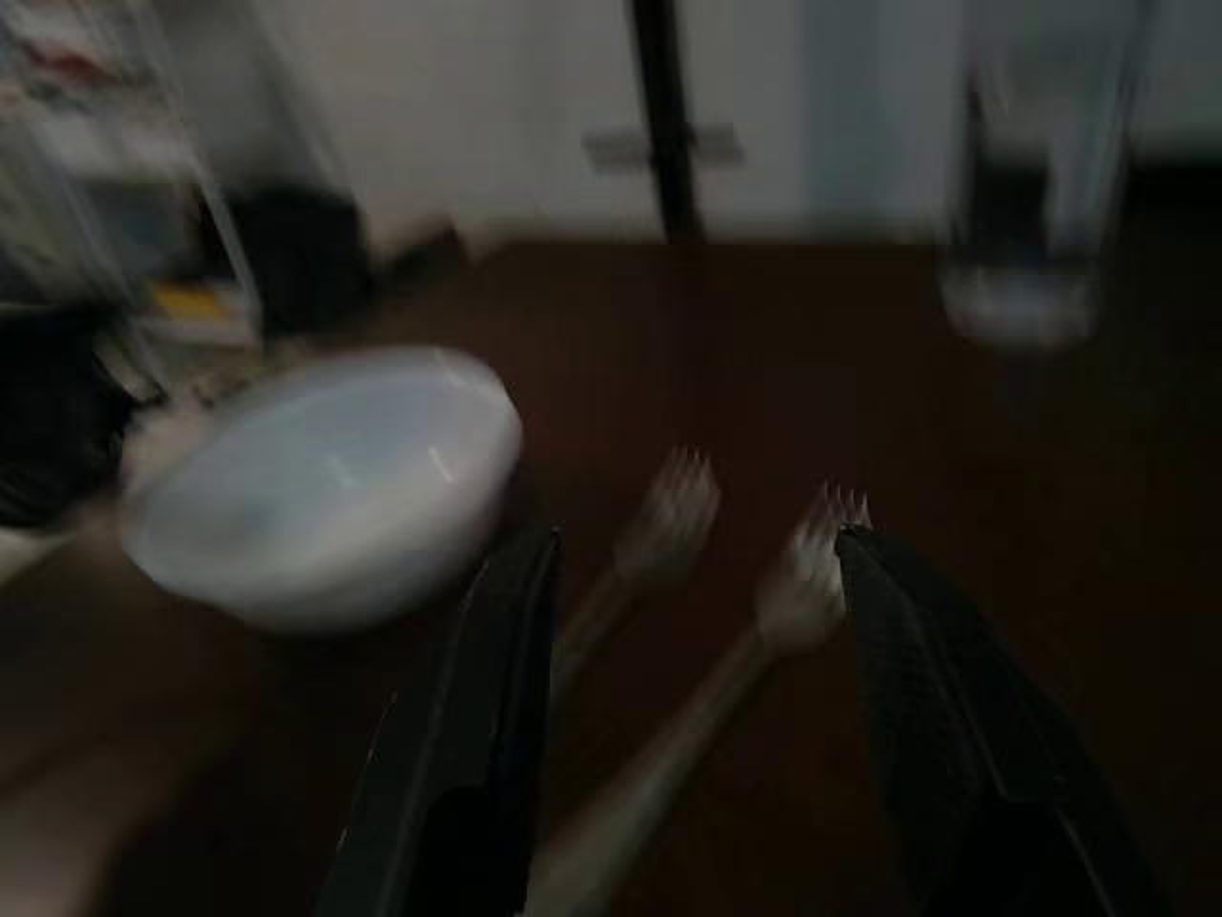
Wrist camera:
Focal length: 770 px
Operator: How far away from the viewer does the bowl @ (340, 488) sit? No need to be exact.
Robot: Approximately 35cm.
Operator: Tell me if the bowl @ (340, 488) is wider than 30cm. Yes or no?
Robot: no
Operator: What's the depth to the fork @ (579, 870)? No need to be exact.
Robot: The fork @ (579, 870) sits about 19cm away.
